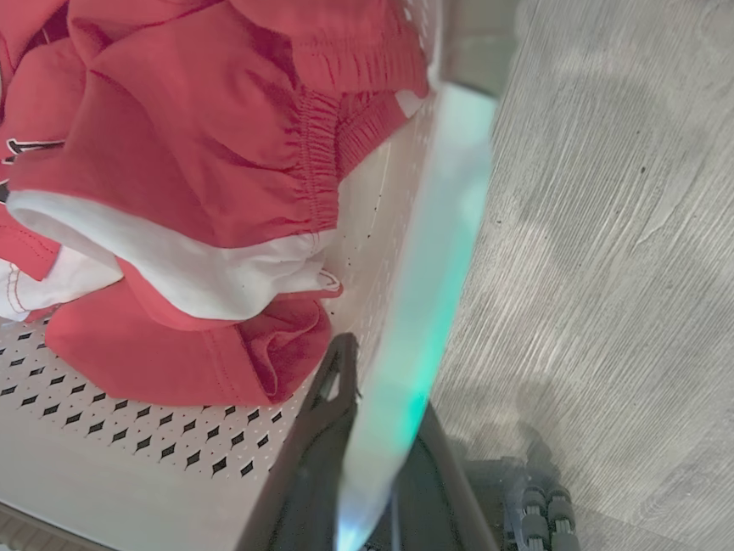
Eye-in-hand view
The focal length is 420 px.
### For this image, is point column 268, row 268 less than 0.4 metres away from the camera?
Yes.

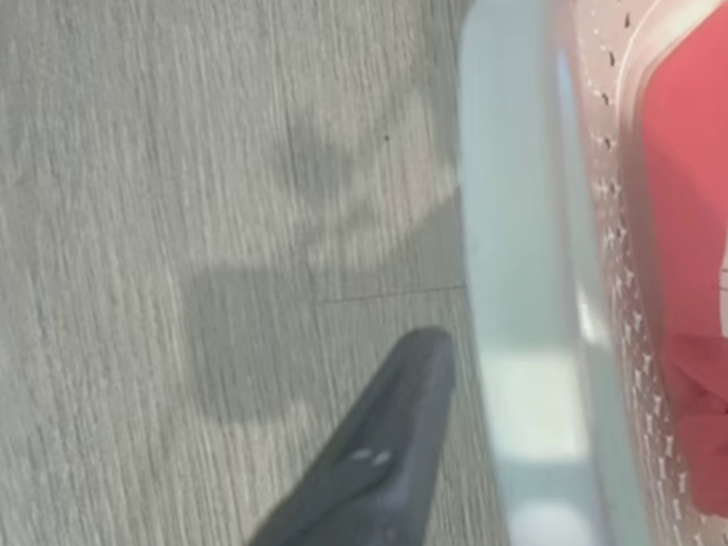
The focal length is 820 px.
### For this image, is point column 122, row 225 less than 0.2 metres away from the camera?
No.

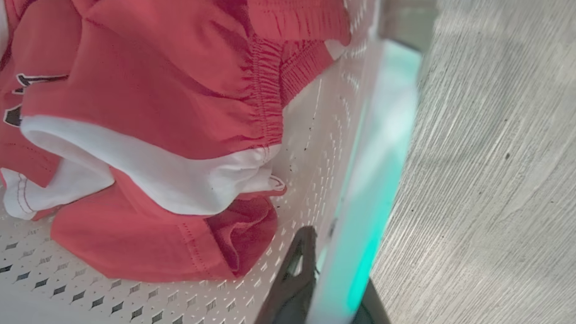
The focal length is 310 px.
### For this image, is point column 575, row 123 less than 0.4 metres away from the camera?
Yes.

